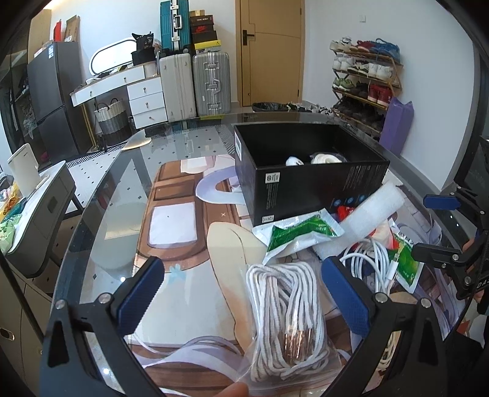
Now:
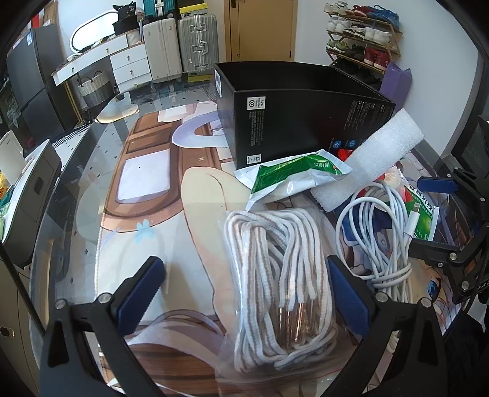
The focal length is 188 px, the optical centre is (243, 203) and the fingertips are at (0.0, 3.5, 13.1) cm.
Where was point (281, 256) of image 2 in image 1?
[287, 298]
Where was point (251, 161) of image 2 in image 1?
[266, 220]
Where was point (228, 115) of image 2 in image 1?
[245, 175]
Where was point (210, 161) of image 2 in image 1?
[231, 217]
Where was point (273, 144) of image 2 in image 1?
[284, 207]
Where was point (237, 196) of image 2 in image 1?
[254, 249]
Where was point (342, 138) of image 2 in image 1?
[341, 198]
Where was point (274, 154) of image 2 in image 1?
[285, 214]
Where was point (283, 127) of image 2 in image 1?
[292, 194]
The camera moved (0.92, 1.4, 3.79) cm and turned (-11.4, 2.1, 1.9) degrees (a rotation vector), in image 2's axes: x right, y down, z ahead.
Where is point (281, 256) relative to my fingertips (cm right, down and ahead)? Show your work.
Match in image 1: (287, 298)
Lens distortion: too large to triangulate
Estimated depth ≈ 9.8 cm
Right of the camera ≈ 2.1 cm
Down from the camera ≈ 2.9 cm
From the fingertips = (right, down, depth) − fingertips = (2.1, 2.9, 9.8) − (0.0, 3.5, 13.1) = (2.1, -0.6, -3.3) cm
Would closing now pinch that exact spot? maybe
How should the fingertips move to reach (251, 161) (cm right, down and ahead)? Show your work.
Match in image 1: (266, 220)
Lens distortion: small
Corrected for the turn = (266, 220) rotated by (11.4, -2.1, -1.9) degrees = (259, 182)
Shift in y = 182 − 161 = 21 px
Pixels from centre = 182 − 203 = -21 px
Depth = (focal length × move down − pixels from centre × move ahead) / shift = (188 × 1.4 − (-21) × 3.79) / 21 = (263.2 − (-79.59)) / 21 = 342.79 / 21 = 16.3 cm
Right of the camera = (x − centre x) × depth / focal length = (251 − 243) × 16.3 / 188 = 0.7 cm
Down from the camera = (y − centre y) × depth / focal length = (161 − 203) × 16.3 / 188 = -3.6 cm
From the fingertips = (right, down, depth) − fingertips = (0.7, -3.6, 16.3) − (0.0, 3.5, 13.1) = (0.7, -7.1, 3.2) cm
Would closing now pinch that exact spot? no
